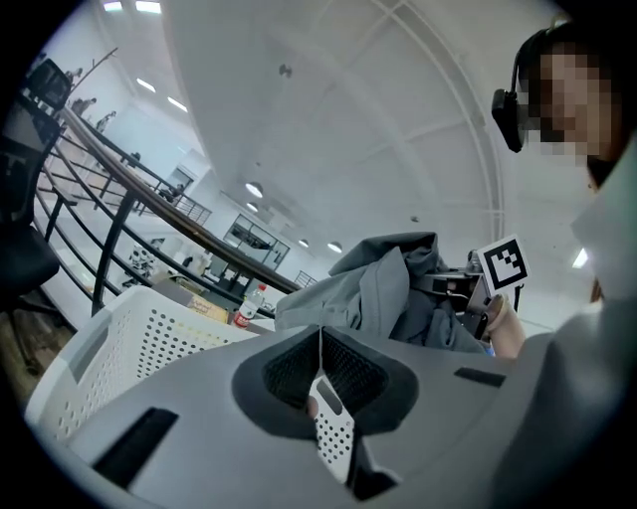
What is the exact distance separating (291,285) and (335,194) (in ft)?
12.571

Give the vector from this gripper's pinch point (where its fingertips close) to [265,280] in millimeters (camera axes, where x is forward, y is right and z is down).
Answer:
(685, -311, 102)

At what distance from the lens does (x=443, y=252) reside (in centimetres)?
360.6

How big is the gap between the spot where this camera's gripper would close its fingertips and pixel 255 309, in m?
0.551

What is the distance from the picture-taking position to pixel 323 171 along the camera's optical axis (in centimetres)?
359.6

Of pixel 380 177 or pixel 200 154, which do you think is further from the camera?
pixel 200 154

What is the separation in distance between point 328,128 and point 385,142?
44.77 inches

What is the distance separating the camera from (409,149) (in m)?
2.075

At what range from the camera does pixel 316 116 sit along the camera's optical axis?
7.644ft

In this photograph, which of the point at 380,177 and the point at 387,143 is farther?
the point at 380,177

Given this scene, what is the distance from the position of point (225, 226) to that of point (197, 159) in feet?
9.876

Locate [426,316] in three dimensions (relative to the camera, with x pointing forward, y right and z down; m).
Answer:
(0.205, 0.172, 0.104)

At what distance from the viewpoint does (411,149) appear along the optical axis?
2.053 meters

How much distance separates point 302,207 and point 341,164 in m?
2.724

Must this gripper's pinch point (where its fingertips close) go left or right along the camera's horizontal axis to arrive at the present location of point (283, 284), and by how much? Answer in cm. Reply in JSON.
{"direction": "left", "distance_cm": 22.1}

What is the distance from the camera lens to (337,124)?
233.1 centimetres

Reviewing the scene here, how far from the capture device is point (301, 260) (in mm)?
7319

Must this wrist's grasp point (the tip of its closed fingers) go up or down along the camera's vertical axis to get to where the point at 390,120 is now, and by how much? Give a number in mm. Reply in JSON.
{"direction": "up", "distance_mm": 2157}

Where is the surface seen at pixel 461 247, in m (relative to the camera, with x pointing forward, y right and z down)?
(3.075, 3.658, -0.147)

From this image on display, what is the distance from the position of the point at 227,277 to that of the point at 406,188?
8.435 m

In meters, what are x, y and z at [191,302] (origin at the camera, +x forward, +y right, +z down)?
(0.446, -0.478, 0.187)

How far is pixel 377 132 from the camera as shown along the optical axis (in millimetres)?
2123

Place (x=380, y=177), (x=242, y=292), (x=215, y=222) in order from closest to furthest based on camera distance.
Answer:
(x=380, y=177), (x=215, y=222), (x=242, y=292)

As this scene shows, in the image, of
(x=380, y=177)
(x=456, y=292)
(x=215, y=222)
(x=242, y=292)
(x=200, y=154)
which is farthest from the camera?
(x=242, y=292)

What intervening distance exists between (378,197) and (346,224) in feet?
5.954

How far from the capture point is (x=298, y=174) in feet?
13.445

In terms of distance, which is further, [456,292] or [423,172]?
[423,172]
